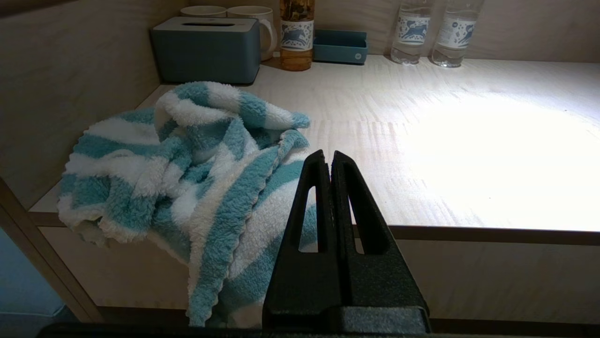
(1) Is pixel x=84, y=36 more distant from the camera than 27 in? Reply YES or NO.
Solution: NO
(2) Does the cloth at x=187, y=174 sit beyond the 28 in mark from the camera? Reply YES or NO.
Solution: NO
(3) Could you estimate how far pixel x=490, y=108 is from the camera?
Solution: 19.8 in
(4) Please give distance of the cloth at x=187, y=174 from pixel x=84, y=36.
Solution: 8.3 in
